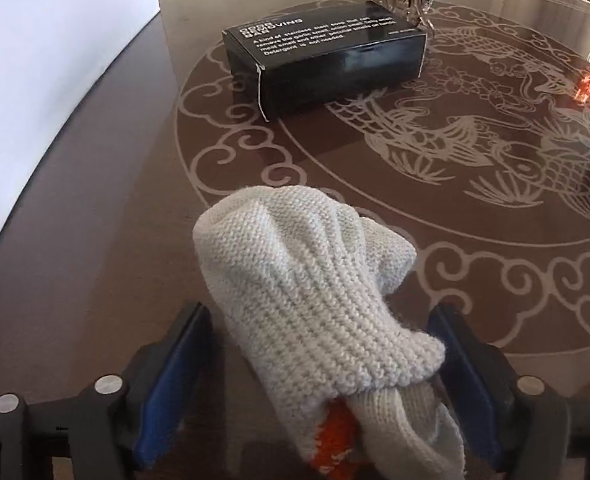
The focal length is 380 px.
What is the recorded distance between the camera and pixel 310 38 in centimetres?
17.4

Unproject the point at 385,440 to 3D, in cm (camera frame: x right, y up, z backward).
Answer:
(2.0, -4.6, -7.7)

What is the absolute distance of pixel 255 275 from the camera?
0.094 m

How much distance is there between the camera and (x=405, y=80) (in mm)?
202

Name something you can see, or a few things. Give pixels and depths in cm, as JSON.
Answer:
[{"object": "patterned round table", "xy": [450, 152], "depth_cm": 17.1}, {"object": "white knitted glove", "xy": [320, 276], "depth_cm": 9.3}, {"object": "black odor-removing-bar box", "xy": [326, 53], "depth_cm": 16.6}]

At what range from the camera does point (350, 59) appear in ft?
0.572

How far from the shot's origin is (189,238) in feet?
0.485

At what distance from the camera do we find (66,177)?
6.75 inches

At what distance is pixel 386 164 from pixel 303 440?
12.4cm

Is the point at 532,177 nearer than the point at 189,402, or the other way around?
the point at 189,402

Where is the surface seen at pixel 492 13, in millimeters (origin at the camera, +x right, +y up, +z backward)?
(190, 216, -284)

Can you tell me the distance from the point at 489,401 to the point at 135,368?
0.268 feet

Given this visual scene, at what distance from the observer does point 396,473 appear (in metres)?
0.078

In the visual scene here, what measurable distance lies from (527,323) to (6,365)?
8.02 inches

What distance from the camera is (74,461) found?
0.053m

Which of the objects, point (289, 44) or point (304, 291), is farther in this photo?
point (289, 44)

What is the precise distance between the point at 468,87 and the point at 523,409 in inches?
7.94

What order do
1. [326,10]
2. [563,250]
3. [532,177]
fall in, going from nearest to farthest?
[563,250] → [532,177] → [326,10]
